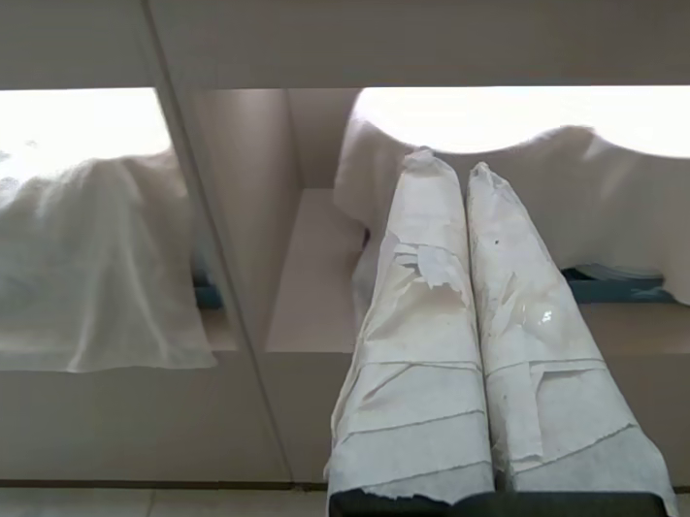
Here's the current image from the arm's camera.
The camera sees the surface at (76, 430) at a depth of 103.1 cm.
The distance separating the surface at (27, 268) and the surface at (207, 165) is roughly 37.4 cm.
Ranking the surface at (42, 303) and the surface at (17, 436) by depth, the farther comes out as the surface at (17, 436).
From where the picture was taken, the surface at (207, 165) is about 65.2 cm away.
